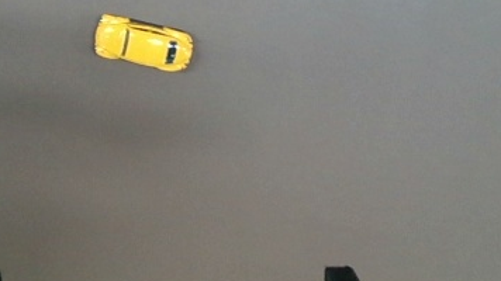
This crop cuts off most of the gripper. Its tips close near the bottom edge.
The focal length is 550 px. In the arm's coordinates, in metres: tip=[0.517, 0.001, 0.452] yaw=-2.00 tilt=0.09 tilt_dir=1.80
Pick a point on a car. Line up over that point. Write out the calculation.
Car: pixel (142, 41)
Where the gripper would land: (218, 60)
Offset right in the picture ~ -0.077 m
Offset up in the picture ~ 0.027 m
Picture right, in the arm's axes = (cos(yaw), sin(yaw)) = (cos(-2.00), sin(-2.00)) = (-0.416, -0.909)
Picture up, in the arm's axes = (-sin(yaw), cos(yaw)) = (0.909, -0.416)
Move = offset right * picture right + offset up * picture up = -0.077 * (-0.416, -0.909) + 0.027 * (0.909, -0.416) = (0.057, 0.059) m
New position = tip + move = (0.517, 0.001) + (0.057, 0.059) = (0.574, 0.060) m
Distance to move = sqrt(0.057**2 + 0.059**2) = 0.082 m
Lined up to begin with (within 0.02 m)? 0.082 >= 0.02, so no
